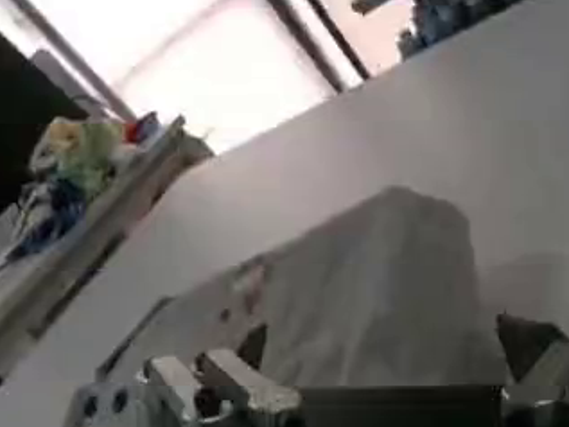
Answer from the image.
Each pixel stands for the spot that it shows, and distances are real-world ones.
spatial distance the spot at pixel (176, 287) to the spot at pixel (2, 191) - 1080 mm
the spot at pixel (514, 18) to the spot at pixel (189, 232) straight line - 377 mm
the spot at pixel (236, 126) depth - 2893 mm
